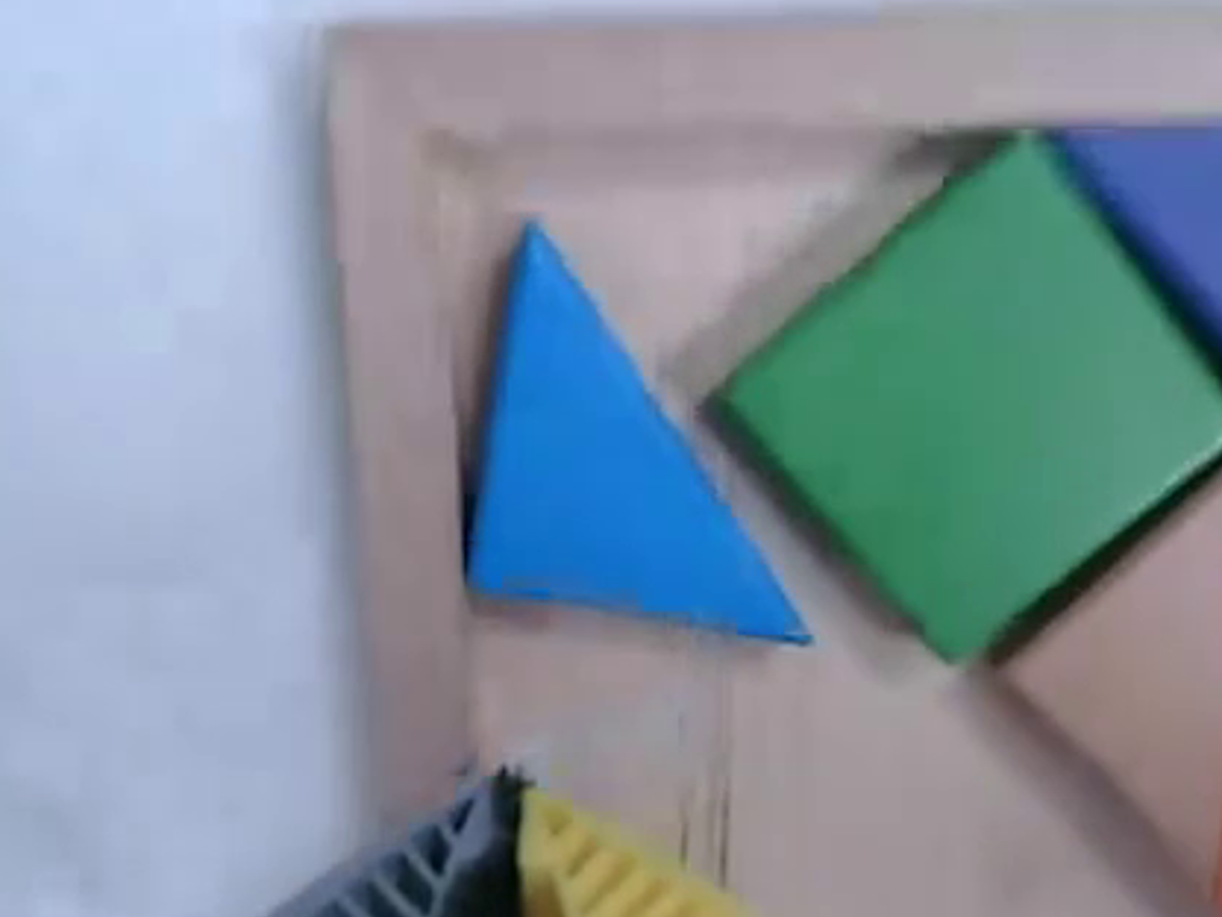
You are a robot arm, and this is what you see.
Name the side of the light blue triangle at pixel [591, 474] where the green square at pixel [982, 386] isn't, left or right. Answer in JSON.
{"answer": "left"}

Would pulling the green square at pixel [982, 386] toward the light blue triangle at pixel [591, 474] mean dragging it to the left in the image? Answer in JSON.
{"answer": "yes"}

With col = 1 - int(2 * x / width), which index would the square wooden tray at pixel [389, 412] get, column 1 or column 0? Answer in JSON.
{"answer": "column 1"}

